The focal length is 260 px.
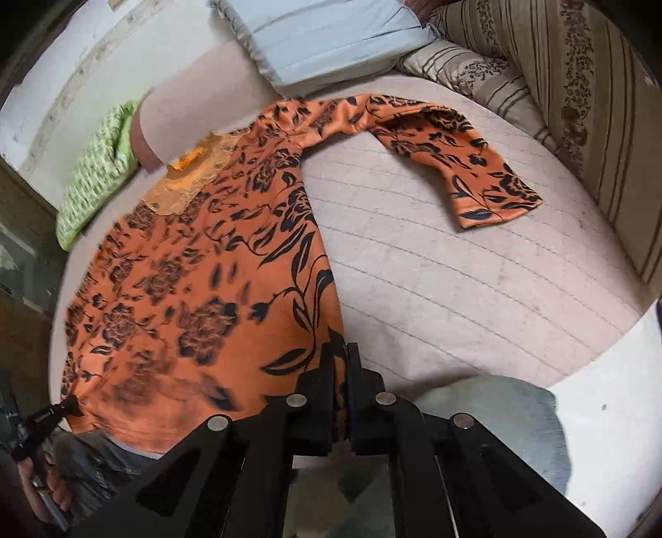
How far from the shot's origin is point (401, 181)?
259 mm

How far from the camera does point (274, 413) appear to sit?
6.3 centimetres

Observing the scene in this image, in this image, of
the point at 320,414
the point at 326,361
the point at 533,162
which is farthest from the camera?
the point at 533,162

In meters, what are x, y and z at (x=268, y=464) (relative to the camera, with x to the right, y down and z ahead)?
(-0.014, 0.041, 0.045)

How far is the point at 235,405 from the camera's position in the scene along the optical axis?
0.136 m

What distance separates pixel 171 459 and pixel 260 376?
103 millimetres

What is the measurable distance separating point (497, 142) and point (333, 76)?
0.346m

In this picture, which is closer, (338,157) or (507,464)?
(507,464)

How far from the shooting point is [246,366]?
0.491 ft

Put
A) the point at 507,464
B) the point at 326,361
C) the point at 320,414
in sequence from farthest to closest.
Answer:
the point at 326,361
the point at 320,414
the point at 507,464

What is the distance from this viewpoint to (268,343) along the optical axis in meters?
0.154

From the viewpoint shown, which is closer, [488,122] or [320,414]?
[320,414]

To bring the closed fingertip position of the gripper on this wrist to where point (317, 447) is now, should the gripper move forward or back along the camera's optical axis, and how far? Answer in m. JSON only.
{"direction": "back", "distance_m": 0.070}

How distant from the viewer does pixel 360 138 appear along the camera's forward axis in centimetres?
31.7

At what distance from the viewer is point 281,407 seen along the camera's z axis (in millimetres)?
66

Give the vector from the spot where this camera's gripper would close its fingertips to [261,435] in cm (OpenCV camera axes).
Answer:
(-1.9, 0.3, -7.4)

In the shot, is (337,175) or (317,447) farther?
(337,175)

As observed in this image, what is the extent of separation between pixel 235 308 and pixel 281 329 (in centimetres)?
5.0

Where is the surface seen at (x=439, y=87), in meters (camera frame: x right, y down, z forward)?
(0.197, -0.356, 0.336)

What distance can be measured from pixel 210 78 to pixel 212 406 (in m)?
0.716

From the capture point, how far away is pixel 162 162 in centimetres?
56.8

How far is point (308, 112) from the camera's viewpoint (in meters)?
0.340

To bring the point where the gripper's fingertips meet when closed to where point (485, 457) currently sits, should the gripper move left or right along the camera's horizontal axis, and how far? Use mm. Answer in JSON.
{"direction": "right", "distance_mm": 37}

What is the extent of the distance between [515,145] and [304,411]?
396 millimetres

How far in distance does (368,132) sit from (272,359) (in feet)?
1.064

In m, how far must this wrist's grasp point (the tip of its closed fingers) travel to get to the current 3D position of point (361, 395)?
0.057

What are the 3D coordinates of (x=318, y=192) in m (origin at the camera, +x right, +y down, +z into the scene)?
(-0.016, -0.106, 0.290)
